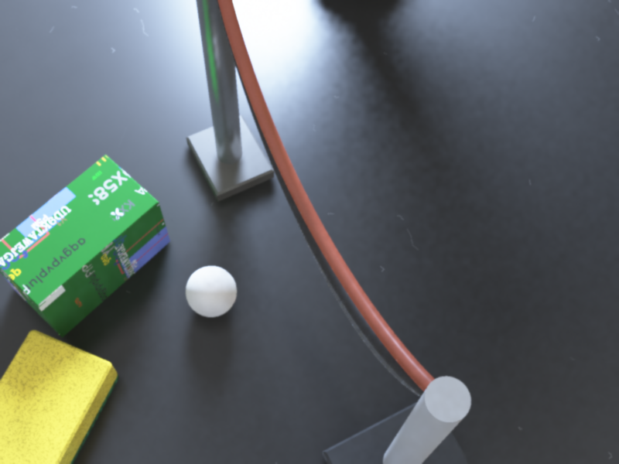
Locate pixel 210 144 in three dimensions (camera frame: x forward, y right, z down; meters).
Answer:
(0.756, -0.093, -0.082)

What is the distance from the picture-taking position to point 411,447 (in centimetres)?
52.8

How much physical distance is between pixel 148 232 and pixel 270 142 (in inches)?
6.56

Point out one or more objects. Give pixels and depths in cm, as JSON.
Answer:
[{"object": "box", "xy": [83, 244], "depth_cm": 64.0}]

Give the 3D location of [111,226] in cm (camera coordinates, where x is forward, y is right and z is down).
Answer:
(64.8, -15.9, -0.4)

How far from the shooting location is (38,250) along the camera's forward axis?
637 millimetres

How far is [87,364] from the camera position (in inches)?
25.23

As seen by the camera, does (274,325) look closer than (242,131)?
Yes

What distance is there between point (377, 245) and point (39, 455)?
0.331 metres

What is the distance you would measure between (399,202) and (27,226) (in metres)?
0.327

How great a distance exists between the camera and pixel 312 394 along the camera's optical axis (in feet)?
2.207

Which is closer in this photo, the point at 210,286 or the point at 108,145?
the point at 210,286

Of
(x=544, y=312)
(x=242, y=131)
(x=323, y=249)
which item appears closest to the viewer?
(x=323, y=249)

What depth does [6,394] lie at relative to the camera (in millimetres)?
628

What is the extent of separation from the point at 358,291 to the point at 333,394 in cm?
16.8

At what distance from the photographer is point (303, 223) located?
1.921 feet

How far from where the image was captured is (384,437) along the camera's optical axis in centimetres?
64.5

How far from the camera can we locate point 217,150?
2.409ft
